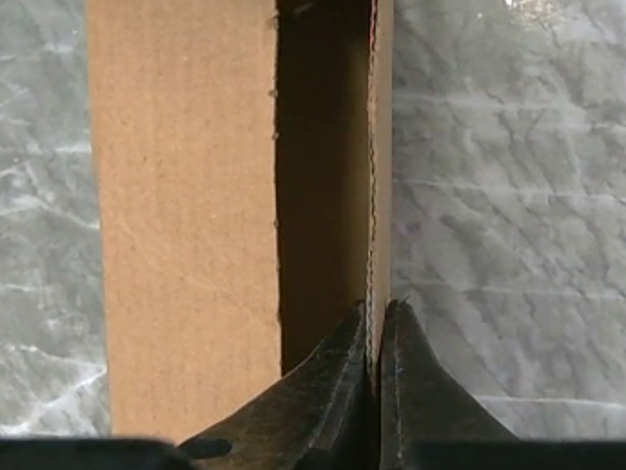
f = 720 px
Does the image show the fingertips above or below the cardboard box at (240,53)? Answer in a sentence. In the image, the fingertips are below the cardboard box at (240,53).
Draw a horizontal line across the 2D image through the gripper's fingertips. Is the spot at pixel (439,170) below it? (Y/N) N.
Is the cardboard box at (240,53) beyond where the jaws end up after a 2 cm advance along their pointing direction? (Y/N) Y
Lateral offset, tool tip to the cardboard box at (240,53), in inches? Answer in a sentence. Lining my fingers up with the cardboard box at (240,53) takes a sideways move of 1.1 in to the left.
